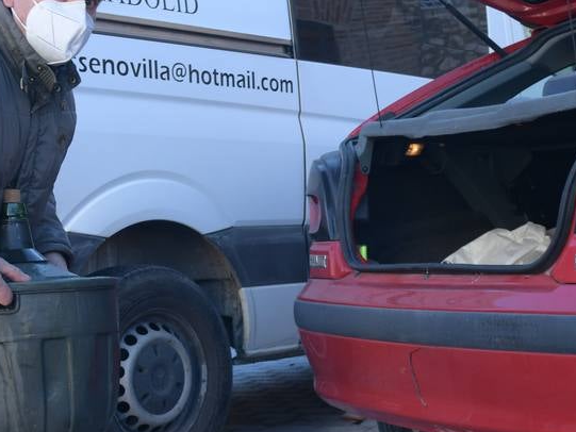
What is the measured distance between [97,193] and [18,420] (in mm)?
1968

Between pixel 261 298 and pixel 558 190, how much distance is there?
4.67 ft

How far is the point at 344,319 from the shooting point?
3.84m

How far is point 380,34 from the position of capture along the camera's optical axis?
6039mm

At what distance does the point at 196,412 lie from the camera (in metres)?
5.01

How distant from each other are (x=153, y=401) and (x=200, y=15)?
1.52 m

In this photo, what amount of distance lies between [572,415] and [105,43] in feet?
7.73

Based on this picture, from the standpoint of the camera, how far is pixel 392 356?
11.9 ft

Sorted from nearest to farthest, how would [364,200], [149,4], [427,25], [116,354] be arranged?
[116,354]
[364,200]
[149,4]
[427,25]

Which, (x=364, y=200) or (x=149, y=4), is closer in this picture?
(x=364, y=200)

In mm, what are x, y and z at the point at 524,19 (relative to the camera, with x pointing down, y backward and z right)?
(-694, -4657, 838)

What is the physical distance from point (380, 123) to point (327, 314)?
61 centimetres

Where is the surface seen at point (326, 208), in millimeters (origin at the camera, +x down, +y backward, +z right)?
(-25, -4233, 124)

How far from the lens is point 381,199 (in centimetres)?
423

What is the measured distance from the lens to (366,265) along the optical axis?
394 centimetres

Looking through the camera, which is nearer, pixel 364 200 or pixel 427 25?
pixel 364 200

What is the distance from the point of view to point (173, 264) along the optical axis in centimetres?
525

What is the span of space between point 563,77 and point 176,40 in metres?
1.59

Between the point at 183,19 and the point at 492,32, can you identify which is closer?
the point at 183,19

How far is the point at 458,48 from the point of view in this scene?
20.8ft

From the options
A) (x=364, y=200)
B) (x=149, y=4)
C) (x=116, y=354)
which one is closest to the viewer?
(x=116, y=354)

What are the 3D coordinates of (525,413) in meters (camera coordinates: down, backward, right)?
(0.50, -3.25, 0.60)

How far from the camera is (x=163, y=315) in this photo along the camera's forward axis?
16.1ft
